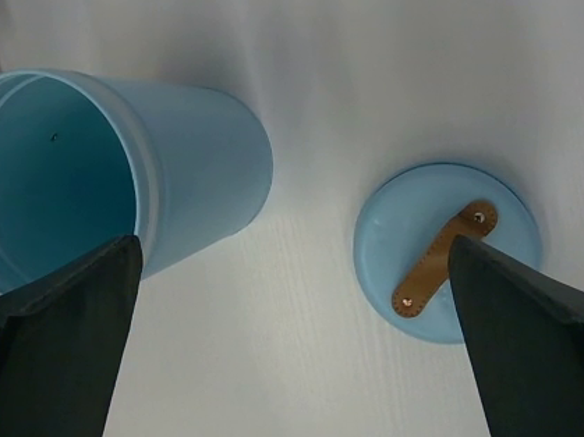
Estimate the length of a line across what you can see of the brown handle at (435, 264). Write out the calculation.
Actual size ≈ 8.1 cm
Edge pixels: (396, 310), (489, 203)
Size in the image = √((489 - 396)² + (310 - 203)²) = 142 px
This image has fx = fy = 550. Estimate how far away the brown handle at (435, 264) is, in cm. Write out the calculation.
Depth = focal length · actual size / size in the image = 550 · 8.1 / 142 = 31.4 cm
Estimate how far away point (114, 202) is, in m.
0.350
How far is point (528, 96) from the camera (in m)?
0.310
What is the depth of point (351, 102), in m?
0.339
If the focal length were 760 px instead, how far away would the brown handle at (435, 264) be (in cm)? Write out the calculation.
Depth = focal length · actual size / size in the image = 760 · 8.1 / 142 = 43.4 cm
